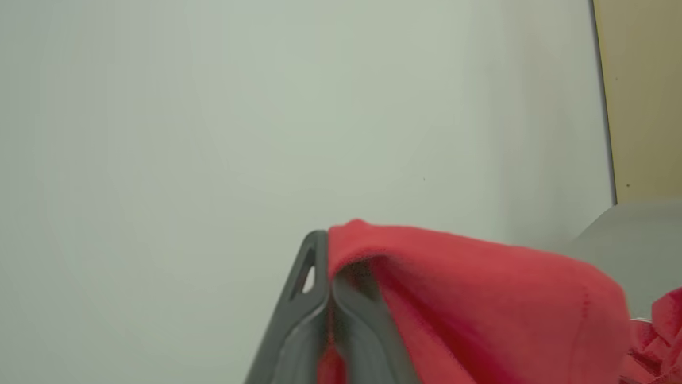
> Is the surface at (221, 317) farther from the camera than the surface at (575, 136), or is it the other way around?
the surface at (575, 136)
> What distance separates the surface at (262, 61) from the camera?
approx. 76.5 cm
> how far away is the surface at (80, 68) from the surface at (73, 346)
approx. 42.2 cm
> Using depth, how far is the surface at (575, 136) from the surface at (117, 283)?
approx. 161.1 cm
